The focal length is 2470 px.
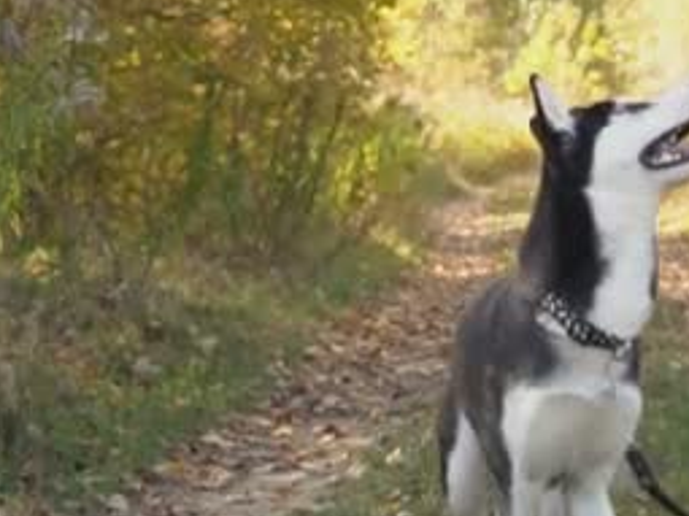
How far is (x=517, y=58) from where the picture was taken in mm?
40945

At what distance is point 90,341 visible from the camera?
10.3 m

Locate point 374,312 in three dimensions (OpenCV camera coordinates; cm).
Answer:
(19, 34, 1556)

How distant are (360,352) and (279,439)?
11.2 feet

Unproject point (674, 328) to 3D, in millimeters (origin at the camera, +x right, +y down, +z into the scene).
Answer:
(1860, 396, 13887)

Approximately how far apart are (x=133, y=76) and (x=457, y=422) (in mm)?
6623

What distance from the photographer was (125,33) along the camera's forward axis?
38.1 ft

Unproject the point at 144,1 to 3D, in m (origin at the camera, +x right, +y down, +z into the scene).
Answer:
(-0.94, -1.21, 11.79)

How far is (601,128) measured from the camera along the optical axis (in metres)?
5.08

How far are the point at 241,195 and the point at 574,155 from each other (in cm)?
996

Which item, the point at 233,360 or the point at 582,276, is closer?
the point at 582,276

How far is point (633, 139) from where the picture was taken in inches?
199

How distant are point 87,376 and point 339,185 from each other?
27.8 feet

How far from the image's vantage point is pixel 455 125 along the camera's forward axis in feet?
120

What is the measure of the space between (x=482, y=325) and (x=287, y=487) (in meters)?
3.37

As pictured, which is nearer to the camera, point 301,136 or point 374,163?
point 301,136

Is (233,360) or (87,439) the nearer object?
(87,439)

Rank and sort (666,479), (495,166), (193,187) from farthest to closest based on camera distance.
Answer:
(495,166) → (193,187) → (666,479)

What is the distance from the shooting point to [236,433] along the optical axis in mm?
9946

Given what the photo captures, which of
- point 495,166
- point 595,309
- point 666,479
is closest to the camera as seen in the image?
point 595,309

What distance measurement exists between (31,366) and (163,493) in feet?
2.41

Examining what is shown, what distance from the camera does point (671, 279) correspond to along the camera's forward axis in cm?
1817

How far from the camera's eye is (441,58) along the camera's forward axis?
3816 cm
